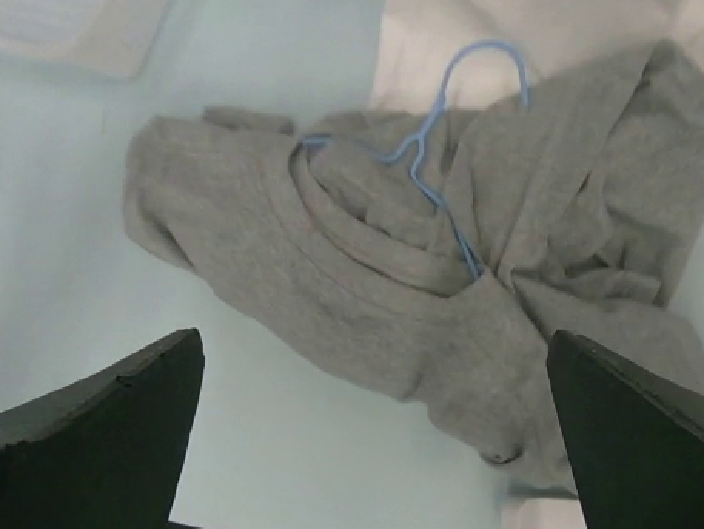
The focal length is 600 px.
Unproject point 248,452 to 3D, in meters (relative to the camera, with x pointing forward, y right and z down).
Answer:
(0.438, -0.075, 0.137)

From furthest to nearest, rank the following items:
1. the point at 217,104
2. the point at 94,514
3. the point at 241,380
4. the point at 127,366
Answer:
the point at 217,104 > the point at 241,380 > the point at 127,366 > the point at 94,514

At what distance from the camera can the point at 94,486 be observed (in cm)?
9.5

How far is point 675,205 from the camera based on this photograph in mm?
365

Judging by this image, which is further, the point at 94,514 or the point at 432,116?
the point at 432,116

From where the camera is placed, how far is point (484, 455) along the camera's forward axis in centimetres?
36.9

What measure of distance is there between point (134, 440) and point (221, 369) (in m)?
0.356

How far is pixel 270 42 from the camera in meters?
0.511

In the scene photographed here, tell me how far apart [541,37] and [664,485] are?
35.4cm

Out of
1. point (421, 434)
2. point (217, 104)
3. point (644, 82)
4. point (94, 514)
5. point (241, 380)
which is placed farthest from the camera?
point (217, 104)

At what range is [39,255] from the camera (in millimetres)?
528

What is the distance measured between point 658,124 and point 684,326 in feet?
0.409

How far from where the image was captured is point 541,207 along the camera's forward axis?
367mm

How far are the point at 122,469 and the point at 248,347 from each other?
35.3 centimetres

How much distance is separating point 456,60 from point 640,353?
0.783ft

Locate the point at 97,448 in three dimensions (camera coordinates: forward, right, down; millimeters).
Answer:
(96, -40, 29)

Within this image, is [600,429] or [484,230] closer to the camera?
[600,429]

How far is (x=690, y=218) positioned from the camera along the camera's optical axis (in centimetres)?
36.3

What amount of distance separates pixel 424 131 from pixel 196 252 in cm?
17.9

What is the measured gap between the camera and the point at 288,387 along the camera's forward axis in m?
0.440

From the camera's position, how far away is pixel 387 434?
0.413 meters

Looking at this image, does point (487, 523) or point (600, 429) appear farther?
point (487, 523)

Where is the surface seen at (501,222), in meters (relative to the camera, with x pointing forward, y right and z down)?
(0.378, 0.095, -0.026)
